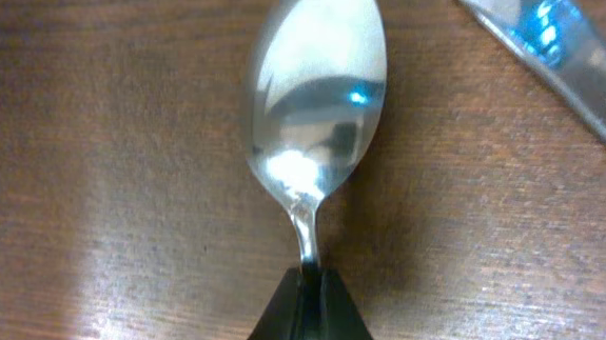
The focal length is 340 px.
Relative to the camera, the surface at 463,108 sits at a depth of 9.0 cm.
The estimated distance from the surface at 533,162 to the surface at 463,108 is 2.3 cm.
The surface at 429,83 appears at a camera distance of 9.1 cm.
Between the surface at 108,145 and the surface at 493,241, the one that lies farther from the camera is the surface at 108,145.
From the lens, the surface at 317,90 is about 9.1 cm away.
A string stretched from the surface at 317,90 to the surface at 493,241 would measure 6.2 cm.
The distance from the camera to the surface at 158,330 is 11.3 cm.
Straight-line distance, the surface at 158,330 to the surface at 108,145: 6.3 cm.
